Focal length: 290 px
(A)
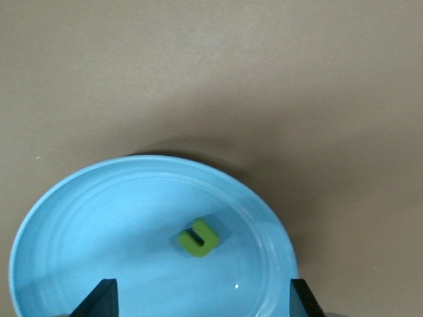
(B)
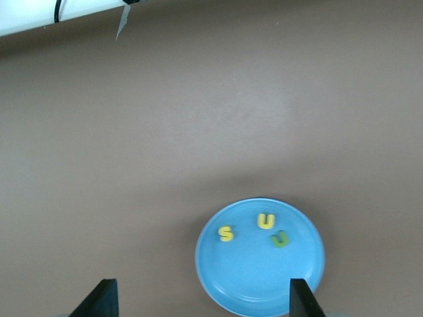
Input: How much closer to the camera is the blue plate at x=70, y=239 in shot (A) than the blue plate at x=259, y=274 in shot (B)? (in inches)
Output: 10.5 inches
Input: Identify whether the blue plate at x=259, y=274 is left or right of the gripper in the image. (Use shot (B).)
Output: right
